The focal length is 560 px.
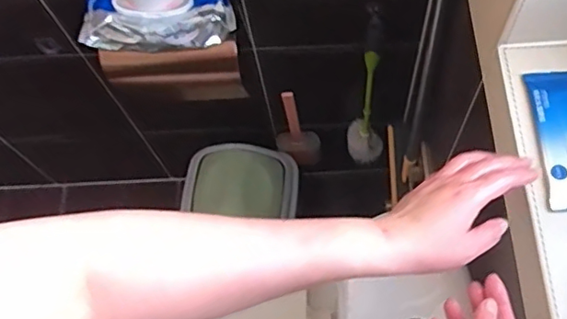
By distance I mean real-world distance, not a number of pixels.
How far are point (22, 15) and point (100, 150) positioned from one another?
1.303 ft

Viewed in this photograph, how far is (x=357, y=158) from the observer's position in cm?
128.9

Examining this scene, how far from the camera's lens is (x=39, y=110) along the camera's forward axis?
1240mm

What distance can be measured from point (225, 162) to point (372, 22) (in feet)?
1.44

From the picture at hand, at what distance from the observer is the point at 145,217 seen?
1.326 feet

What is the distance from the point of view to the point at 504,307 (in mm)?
431

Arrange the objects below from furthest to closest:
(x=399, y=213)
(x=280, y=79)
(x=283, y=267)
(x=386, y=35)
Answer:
(x=280, y=79)
(x=386, y=35)
(x=399, y=213)
(x=283, y=267)

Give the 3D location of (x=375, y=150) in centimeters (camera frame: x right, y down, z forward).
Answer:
(20.6, -2.0, 125.0)

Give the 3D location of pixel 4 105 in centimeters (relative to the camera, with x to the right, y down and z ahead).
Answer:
(-55.2, -10.7, 122.4)

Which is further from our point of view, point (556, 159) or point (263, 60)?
point (263, 60)

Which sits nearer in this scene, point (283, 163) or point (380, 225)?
point (380, 225)

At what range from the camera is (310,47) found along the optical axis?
1.05 meters

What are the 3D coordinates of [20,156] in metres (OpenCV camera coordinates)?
(-0.572, -0.004, 1.336)

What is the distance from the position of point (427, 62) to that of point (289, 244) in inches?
22.74

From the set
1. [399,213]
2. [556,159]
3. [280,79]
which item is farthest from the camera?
[280,79]

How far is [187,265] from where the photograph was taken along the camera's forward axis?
0.39 metres

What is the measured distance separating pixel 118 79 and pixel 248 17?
23.2 cm

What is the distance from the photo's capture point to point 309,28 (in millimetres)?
1002

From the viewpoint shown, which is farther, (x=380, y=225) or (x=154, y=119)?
(x=154, y=119)

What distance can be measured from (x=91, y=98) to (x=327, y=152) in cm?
52.2

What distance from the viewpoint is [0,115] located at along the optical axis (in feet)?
4.09

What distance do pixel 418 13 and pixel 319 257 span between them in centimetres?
65.9

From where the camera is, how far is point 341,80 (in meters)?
1.17
